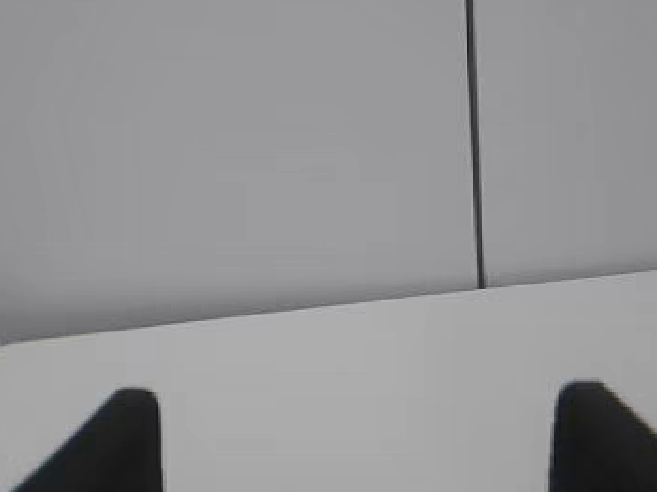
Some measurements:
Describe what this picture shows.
Two dark gripper fingers poke in at the bottom of the view over a plain pale surface, with a grey panelled surface above it split by a dark vertical line.
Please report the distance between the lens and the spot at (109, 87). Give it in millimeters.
roughly 593 mm
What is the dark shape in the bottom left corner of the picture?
It appears to be one of the gripper's fingers.
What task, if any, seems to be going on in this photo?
No clear task is visible, as the gripper is not holding anything and there are no loose objects in view.
